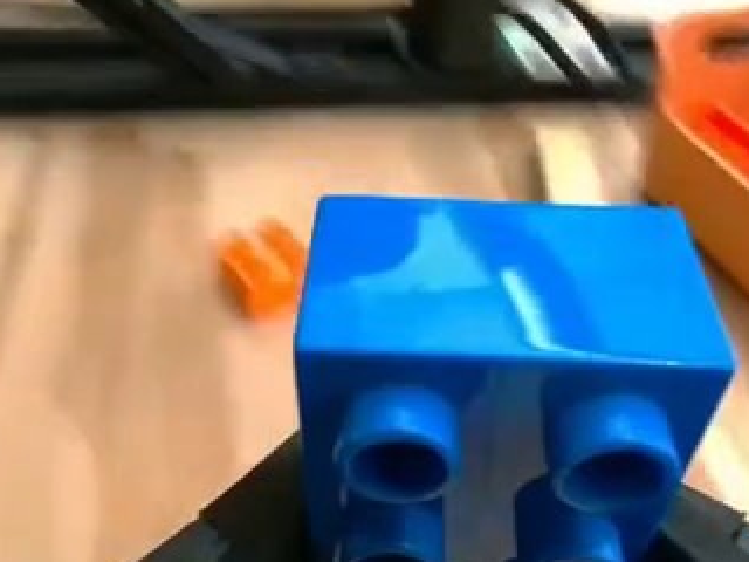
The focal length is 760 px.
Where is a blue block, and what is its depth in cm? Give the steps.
Location: (516, 354)
Endpoints: (306, 453), (684, 466)
Apparent size = √((684 − 306)² + (466 − 453)²) = 378 px
True size ≈ 3.1 cm
Distance = focal length × true size / apparent size = 760 × 3.1 / 378 = 6.2 cm
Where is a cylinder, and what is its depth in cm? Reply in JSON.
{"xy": [401, 432], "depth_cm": 5.8}
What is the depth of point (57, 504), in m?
0.25
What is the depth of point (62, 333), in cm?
30.2
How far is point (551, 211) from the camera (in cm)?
7.1
